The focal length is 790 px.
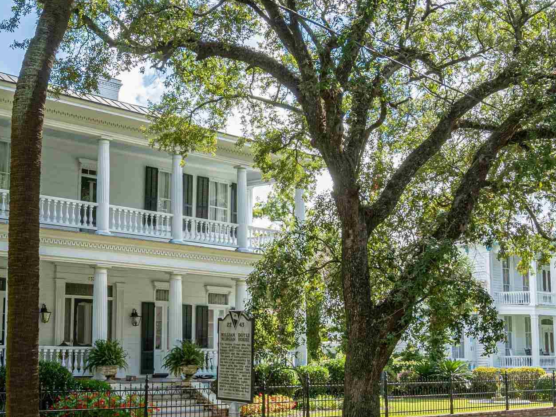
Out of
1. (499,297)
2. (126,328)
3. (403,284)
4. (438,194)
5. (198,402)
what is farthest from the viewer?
(499,297)

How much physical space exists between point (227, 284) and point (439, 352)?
15.0 metres

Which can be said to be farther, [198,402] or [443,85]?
[198,402]

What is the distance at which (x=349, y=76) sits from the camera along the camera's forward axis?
1242 cm

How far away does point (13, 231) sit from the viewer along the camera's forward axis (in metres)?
9.54

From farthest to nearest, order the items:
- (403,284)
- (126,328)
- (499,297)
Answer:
(499,297), (126,328), (403,284)

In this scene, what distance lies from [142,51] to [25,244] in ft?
17.2

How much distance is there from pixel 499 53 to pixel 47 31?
8813 millimetres

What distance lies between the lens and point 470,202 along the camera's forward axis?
12.9 meters

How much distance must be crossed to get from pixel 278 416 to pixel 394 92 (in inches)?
342

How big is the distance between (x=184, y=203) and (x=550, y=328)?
93.9 ft

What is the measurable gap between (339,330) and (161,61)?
5.85 metres

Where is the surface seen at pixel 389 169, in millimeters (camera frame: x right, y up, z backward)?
(2235, 770, -15958)

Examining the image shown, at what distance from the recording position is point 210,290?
26.9 m

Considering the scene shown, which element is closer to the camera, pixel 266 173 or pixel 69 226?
pixel 266 173

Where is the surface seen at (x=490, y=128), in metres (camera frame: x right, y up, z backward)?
(3.55, 1.31, -13.34)

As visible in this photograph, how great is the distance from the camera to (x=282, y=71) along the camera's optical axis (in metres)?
13.3

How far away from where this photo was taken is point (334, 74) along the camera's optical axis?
12130mm

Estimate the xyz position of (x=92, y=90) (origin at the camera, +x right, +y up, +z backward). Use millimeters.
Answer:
(-3264, 2051, -14087)

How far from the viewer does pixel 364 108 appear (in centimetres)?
1284

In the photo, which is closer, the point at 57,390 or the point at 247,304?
the point at 57,390

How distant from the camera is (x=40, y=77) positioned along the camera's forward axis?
9889 millimetres

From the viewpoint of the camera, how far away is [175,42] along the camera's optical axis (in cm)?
1287
